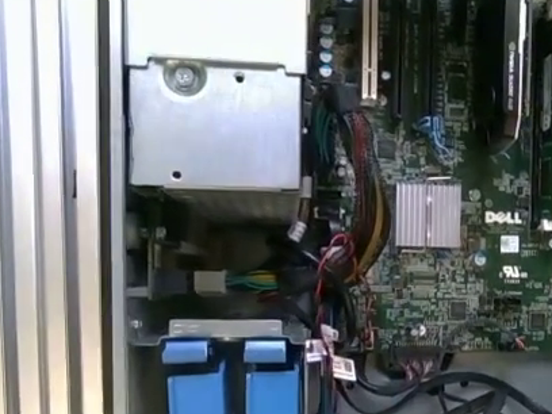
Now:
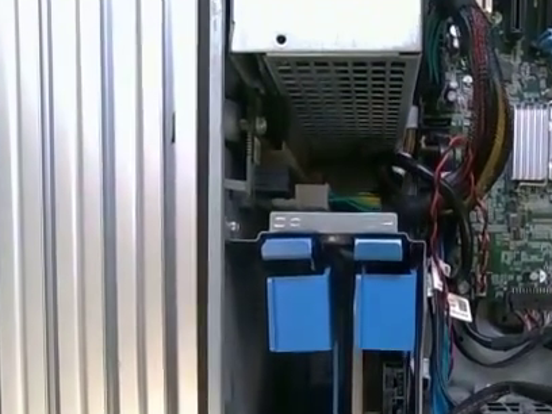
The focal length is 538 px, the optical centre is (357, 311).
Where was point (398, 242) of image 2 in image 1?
[282, 345]
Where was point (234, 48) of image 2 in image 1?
[134, 181]
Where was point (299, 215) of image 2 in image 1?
[196, 322]
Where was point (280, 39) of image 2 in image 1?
[176, 175]
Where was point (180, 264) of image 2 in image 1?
[84, 319]
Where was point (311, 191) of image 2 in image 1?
[209, 277]
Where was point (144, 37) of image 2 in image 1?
[42, 95]
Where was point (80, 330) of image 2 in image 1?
out of view
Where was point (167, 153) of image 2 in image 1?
[68, 211]
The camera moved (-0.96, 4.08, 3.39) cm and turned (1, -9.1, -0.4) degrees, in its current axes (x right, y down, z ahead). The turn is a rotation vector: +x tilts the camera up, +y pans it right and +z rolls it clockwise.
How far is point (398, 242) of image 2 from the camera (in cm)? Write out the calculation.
In image 1: (282, 345)
Lens distortion: small
Corrected for the turn = (282, 345) rotated by (-1, 9.1, 0.4) degrees = (368, 354)
Parallax in y = 354 - 242 = 112 px
Pixels from centre = 354 - 311 = 43 px
Depth = (focal length × move down - pixels from centre × move ahead) / parallax = (538 × 4.08 - 43 × 3.39) / 112 = (2195.04 - 145.77) / 112 = 2049.27 / 112 = 18.3 cm
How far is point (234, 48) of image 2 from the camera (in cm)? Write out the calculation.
In image 1: (134, 181)
Lens distortion: small
Corrected for the turn = (134, 181) rotated by (-1, 9.1, 0.4) degrees = (230, 196)
Parallax in y = 196 - 48 = 148 px
Pixels from centre = 196 - 311 = -115 px
Depth = (focal length × move down - pixels from centre × move ahead) / parallax = (538 × 4.08 - (-115) × 3.39) / 148 = (2195.04 - (-389.85)) / 148 = 2584.89 / 148 = 17.5 cm
